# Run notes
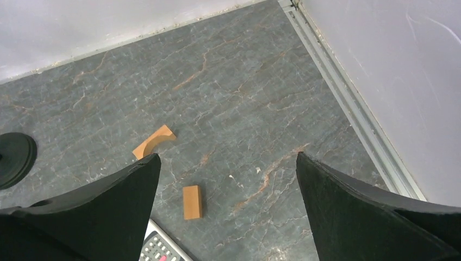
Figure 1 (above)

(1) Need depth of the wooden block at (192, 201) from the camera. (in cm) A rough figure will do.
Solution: 37
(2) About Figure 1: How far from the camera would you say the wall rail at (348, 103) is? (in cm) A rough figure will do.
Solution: 43
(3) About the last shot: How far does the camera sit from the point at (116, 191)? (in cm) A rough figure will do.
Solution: 9
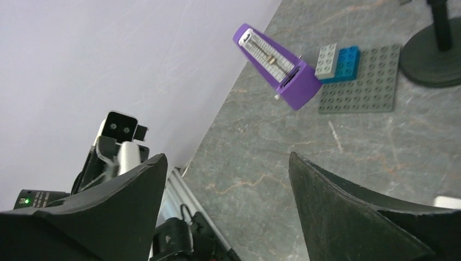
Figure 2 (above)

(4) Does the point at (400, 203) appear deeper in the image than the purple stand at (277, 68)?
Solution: No
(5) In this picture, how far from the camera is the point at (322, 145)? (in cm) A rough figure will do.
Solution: 45
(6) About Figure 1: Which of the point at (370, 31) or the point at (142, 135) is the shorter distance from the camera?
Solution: point at (370, 31)
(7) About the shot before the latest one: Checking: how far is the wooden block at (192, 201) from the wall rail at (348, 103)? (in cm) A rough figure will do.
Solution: 33
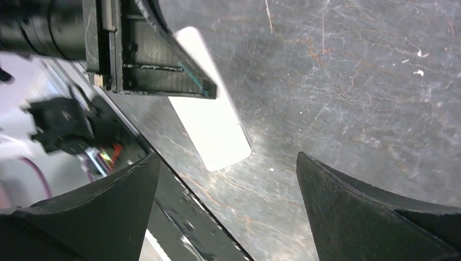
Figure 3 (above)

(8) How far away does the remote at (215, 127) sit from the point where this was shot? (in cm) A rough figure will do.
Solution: 23
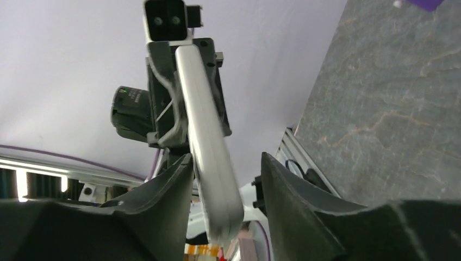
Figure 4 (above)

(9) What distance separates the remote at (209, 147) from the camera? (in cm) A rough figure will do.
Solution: 12
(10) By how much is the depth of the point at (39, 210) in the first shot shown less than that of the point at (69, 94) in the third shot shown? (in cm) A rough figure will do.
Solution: 49
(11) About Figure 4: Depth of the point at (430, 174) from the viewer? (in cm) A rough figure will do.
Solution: 30
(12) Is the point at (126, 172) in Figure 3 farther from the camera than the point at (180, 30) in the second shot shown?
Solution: No
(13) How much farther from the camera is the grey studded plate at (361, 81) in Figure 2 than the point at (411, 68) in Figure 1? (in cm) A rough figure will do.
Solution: 10
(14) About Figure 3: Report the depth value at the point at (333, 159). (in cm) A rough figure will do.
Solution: 33
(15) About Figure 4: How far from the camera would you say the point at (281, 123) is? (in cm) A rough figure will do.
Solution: 75
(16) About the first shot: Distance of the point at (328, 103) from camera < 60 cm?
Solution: Yes
